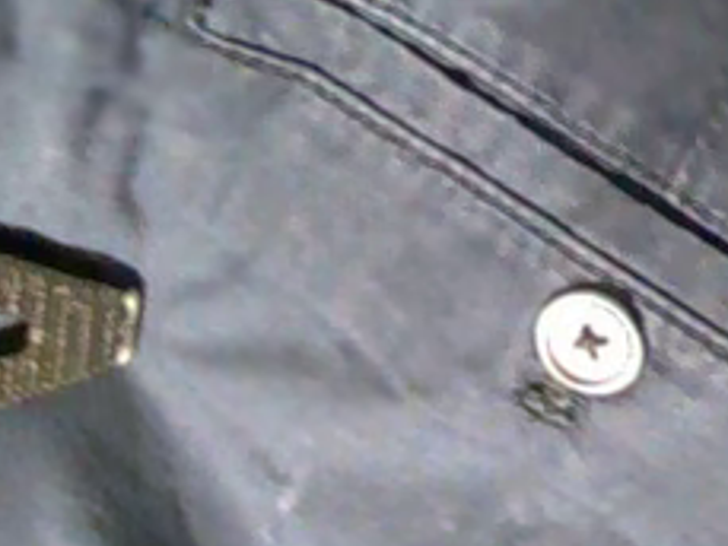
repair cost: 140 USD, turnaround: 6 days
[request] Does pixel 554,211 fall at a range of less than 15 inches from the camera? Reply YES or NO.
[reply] YES
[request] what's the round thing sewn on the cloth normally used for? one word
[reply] Fastening
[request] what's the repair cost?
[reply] 140 USD
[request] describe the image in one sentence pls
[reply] A close-up of grey-blue fabric with stitched seams, a round whitish button on the right and a ridged, olive-brown gripper tip coming in from the left.
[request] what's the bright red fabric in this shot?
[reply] It's grey-blue, not red
